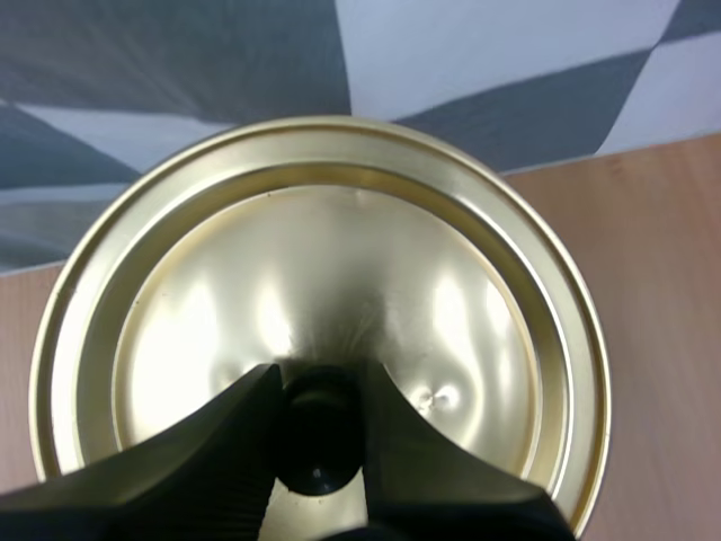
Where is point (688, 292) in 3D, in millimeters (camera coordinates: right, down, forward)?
(205, 15, 278)

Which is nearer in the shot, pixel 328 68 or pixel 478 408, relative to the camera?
pixel 478 408

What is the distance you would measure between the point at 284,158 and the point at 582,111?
192 mm

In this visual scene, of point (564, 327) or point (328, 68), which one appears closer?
point (564, 327)

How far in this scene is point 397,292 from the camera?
15.3 centimetres

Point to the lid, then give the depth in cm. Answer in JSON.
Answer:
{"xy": [326, 248], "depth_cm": 15.3}

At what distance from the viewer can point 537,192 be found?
0.288 meters

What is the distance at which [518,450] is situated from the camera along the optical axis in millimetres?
149

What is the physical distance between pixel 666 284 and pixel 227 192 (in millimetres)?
275

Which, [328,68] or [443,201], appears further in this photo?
[328,68]

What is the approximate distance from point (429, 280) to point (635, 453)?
0.212 meters

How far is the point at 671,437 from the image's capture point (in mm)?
266

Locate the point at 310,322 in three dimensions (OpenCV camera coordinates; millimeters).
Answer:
(-20, 18, 152)

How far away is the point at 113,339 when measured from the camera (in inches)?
5.75

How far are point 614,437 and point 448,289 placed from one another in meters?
0.194

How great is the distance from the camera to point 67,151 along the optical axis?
0.230 m

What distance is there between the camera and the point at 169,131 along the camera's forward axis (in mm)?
218

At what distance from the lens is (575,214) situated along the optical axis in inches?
11.25
